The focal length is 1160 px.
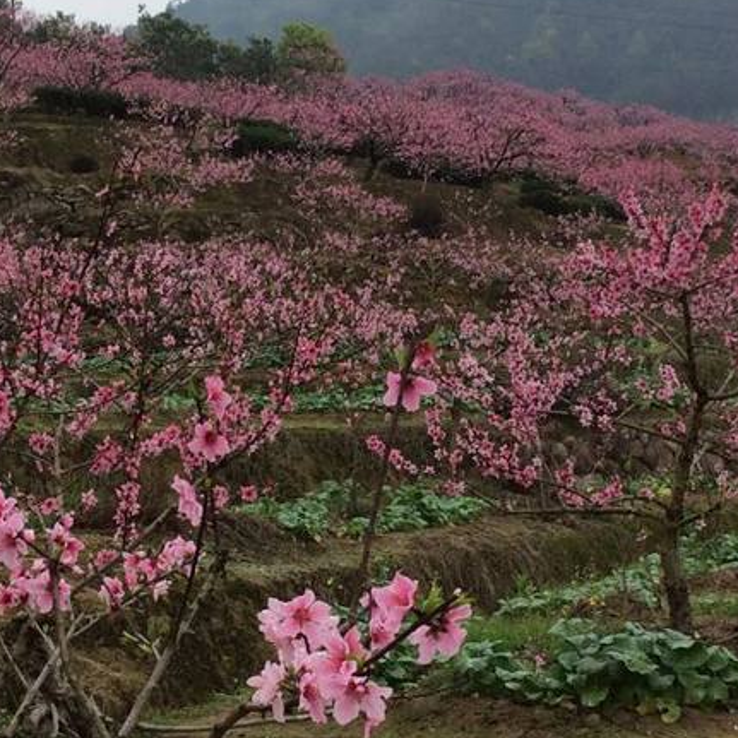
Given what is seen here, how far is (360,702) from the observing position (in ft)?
6.65

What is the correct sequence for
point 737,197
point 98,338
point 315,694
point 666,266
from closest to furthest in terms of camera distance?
1. point 315,694
2. point 666,266
3. point 98,338
4. point 737,197

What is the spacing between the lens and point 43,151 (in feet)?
93.2

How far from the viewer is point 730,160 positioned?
49.1 metres

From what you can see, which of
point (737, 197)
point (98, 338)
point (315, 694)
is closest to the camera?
point (315, 694)

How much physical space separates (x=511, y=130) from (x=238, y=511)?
2699 cm

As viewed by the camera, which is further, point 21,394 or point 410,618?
point 21,394

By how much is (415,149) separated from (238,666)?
27140 mm

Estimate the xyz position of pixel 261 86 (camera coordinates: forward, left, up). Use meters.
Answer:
(43.22, 4.05, 10.62)

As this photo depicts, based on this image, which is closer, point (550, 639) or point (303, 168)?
point (550, 639)

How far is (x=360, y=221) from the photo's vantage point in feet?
89.0

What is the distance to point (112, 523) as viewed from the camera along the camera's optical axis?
1084cm

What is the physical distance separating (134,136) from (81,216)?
7.13 metres

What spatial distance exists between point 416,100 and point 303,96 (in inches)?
166

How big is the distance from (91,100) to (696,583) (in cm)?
2594

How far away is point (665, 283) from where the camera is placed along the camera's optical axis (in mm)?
8310

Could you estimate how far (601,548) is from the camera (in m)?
13.4

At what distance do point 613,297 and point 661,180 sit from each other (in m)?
32.7

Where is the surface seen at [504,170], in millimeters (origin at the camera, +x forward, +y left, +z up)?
(36965, -4147, 6210)

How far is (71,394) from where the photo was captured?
14196 millimetres

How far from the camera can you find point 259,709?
87.4 inches

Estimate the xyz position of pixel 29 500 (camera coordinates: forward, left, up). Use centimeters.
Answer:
(566, 169, -66)

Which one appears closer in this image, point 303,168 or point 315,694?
point 315,694
